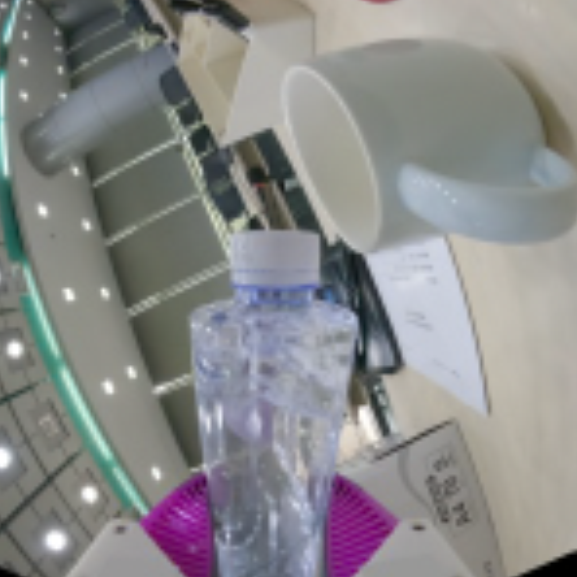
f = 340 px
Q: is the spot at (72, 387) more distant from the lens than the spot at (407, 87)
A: Yes
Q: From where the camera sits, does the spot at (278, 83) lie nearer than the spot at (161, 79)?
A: Yes
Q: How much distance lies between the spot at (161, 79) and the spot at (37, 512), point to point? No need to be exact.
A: ~3992 millimetres
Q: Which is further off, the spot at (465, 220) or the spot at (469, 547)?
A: The spot at (469, 547)
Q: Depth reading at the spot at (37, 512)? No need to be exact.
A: ~1490 millimetres
